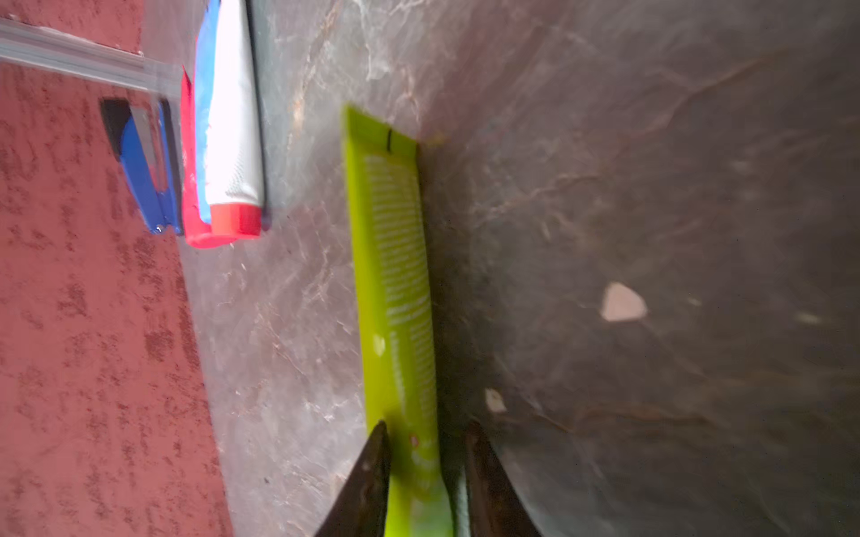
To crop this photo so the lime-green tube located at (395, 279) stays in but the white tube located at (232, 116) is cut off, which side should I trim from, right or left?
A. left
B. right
A
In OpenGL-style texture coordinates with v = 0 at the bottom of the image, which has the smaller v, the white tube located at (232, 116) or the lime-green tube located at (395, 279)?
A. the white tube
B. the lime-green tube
B
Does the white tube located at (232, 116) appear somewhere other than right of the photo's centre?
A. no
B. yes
B
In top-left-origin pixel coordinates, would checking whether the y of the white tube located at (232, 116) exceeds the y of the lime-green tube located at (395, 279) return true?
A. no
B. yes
A
